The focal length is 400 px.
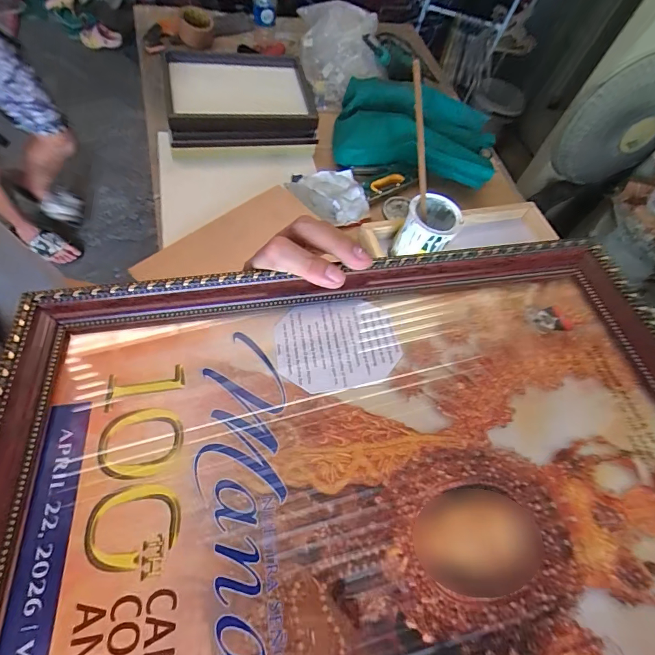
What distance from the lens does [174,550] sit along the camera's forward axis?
0.188m

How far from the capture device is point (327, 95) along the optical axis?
3.558ft

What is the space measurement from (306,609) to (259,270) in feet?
0.624

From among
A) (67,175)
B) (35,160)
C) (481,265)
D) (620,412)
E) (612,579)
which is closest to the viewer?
(612,579)

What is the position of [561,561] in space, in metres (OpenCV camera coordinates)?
(0.112, 0.112, 0.190)

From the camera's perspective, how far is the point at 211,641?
16.9 cm

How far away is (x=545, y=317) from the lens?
0.272m

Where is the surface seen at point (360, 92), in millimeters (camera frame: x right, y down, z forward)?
(83, -587, 991)

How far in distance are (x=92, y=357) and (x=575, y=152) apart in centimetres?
160.1

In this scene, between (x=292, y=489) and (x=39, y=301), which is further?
(x=39, y=301)

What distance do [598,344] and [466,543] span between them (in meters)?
0.162

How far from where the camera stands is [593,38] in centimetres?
198.3

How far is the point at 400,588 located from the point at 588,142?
158.6cm

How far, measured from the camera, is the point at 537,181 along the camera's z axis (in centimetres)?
146.9

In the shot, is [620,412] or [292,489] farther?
[620,412]

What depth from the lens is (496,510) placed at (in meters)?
0.196

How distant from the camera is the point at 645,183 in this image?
1335 millimetres

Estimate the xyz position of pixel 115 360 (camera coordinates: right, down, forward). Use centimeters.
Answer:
(-12.9, 2.0, 24.2)

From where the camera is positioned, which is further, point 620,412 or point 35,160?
point 35,160

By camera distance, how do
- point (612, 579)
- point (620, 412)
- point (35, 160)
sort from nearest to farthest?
1. point (612, 579)
2. point (620, 412)
3. point (35, 160)

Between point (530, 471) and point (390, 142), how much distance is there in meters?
0.863

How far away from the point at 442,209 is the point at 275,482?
0.717 m

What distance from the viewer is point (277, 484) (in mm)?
206
